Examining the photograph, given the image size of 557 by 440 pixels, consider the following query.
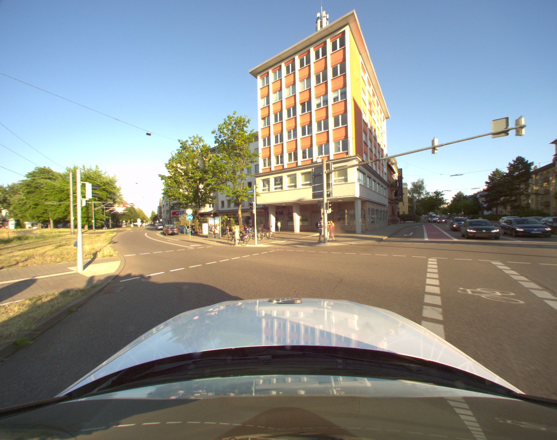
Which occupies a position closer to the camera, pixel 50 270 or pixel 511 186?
pixel 50 270

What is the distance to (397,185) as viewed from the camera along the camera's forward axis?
55262 mm

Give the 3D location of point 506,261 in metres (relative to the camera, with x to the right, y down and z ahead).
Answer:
(7.68, 1.45, 7.15)

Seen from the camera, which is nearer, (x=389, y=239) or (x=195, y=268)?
(x=195, y=268)

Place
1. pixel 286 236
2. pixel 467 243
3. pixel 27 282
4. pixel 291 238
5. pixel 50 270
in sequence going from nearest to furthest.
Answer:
1. pixel 27 282
2. pixel 50 270
3. pixel 467 243
4. pixel 291 238
5. pixel 286 236

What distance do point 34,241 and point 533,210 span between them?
84.4m

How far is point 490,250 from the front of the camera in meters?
9.65

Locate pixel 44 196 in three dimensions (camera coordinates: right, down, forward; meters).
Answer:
(-59.45, -5.58, 52.03)

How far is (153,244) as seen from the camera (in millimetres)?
17060

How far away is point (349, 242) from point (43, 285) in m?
15.1

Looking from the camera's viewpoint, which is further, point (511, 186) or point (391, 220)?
point (511, 186)

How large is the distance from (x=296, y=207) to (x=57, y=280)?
24.1m

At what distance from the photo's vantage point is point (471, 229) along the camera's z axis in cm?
1548

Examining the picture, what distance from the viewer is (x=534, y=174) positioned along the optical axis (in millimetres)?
53923

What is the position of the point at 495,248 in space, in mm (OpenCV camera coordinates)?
(10585, 1458, 10339)

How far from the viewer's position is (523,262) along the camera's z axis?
6964 millimetres

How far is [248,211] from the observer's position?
39.1 m

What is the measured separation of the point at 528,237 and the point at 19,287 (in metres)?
26.6

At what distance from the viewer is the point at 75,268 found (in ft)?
25.7

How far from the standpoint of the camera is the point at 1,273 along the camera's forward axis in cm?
722

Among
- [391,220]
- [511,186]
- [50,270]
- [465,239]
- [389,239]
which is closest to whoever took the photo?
[50,270]

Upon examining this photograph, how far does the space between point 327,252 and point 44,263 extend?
12.6 m

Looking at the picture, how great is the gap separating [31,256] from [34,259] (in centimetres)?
120
